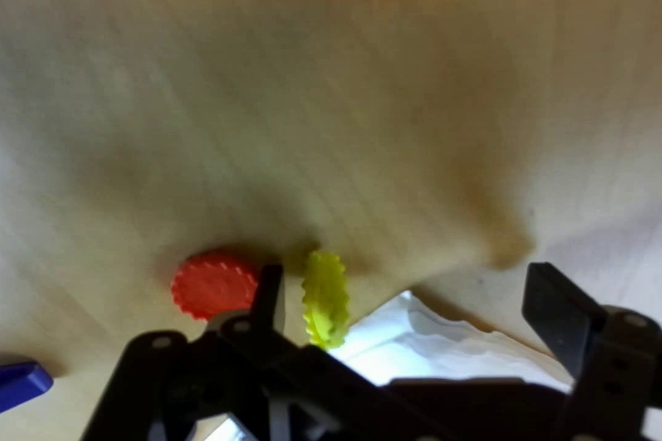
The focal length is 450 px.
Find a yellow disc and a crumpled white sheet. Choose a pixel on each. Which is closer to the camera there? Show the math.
Yellow disc: at (327, 300), depth: about 14.7 cm
Crumpled white sheet: at (448, 352), depth: about 18.2 cm
Comparison: 14.7 < 18.2
Closer to the camera: yellow disc
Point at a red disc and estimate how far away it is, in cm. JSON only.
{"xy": [214, 286], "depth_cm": 15.6}
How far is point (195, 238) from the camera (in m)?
0.149
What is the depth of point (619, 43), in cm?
11.2
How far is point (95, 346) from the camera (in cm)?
18.5
